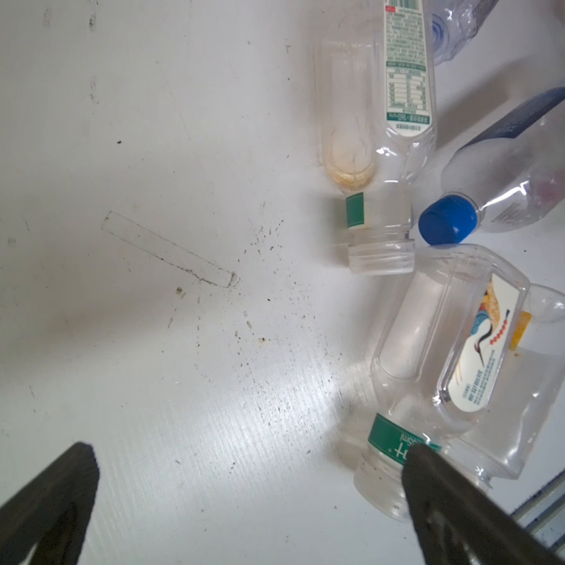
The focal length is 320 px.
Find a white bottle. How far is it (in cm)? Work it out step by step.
Position in the image: (517, 169)
Opposite edges: (499, 120), (559, 201)
Apparent size = √((559 - 499)² + (201 - 120)²) = 101 px
True size ≈ 6.4 cm
Distance from the camera = focal length · true size / apparent size = 320 · 6.4 / 101 = 20.3 cm
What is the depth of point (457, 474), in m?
0.079
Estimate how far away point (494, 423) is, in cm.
19.8
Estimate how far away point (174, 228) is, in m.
0.198
